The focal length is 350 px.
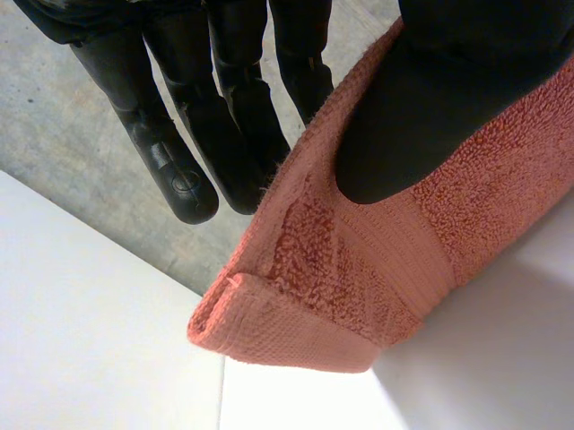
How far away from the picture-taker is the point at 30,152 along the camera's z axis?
580 mm

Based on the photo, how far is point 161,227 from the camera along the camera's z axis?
2.088 feet

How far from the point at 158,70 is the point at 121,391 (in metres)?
0.474

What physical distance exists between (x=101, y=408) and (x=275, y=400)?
0.663 feet

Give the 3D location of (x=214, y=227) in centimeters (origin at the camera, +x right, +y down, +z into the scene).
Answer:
(-13.4, 1.8, 64.7)

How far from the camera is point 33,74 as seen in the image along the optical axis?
55.3 cm

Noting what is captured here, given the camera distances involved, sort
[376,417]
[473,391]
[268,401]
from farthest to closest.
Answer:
[268,401] → [376,417] → [473,391]

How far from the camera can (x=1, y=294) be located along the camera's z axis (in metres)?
0.419

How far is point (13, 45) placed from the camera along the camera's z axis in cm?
54.0

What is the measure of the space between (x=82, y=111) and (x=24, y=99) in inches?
3.40

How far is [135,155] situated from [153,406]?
0.393 metres

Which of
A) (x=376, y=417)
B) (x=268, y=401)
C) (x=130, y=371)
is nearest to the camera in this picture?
(x=376, y=417)

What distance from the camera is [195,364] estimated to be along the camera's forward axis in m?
0.505

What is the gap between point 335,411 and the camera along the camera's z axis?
25.0 cm

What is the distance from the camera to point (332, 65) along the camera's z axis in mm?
599

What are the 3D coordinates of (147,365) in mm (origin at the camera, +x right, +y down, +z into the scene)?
(-184, 195, 459)

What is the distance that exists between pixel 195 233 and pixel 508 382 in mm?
558

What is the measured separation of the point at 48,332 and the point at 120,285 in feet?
0.456

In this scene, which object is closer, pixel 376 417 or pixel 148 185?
pixel 376 417

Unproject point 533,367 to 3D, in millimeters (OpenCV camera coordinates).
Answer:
(108, 66, 153)

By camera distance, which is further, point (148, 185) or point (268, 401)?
point (148, 185)

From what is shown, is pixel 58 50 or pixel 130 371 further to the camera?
pixel 58 50

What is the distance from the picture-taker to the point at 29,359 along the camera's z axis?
380 millimetres
